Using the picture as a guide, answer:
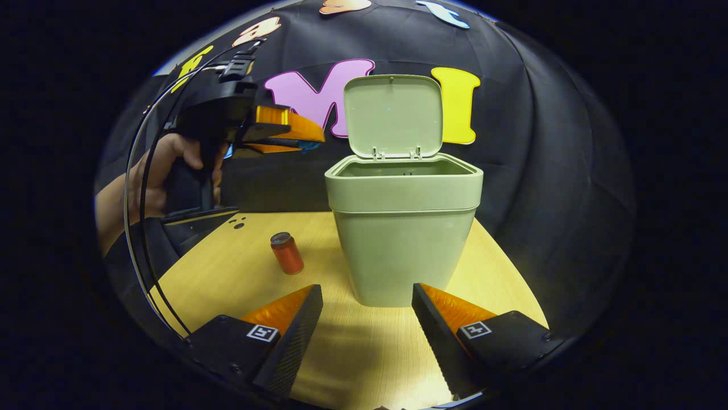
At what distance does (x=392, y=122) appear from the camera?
31.1cm

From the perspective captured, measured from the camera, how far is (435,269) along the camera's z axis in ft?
0.769

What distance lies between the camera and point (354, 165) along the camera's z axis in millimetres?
339

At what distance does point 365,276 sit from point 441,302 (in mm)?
173

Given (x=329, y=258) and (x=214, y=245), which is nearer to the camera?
(x=329, y=258)

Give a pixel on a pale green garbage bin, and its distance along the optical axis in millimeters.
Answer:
[403,250], 222 millimeters

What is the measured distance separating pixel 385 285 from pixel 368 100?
14.74 inches

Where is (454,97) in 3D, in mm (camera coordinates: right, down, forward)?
(263, -373, 384)

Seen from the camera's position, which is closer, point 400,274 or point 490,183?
point 400,274

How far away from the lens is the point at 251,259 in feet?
1.612

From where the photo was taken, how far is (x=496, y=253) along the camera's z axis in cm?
40.0

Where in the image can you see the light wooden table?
[364, 342]

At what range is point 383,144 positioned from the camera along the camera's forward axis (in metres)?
0.338

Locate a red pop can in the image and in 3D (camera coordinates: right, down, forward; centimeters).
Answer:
(287, 253), at (-18.5, 11.7, 40.2)

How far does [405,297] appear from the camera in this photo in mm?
283

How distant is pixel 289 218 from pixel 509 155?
919mm

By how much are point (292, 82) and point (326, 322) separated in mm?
712

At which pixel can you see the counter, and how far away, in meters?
[227,279], 0.396 meters

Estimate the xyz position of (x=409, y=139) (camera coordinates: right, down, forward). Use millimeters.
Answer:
(89, -158, 324)

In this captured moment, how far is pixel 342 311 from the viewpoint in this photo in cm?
31.9

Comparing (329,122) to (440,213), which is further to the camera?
(329,122)
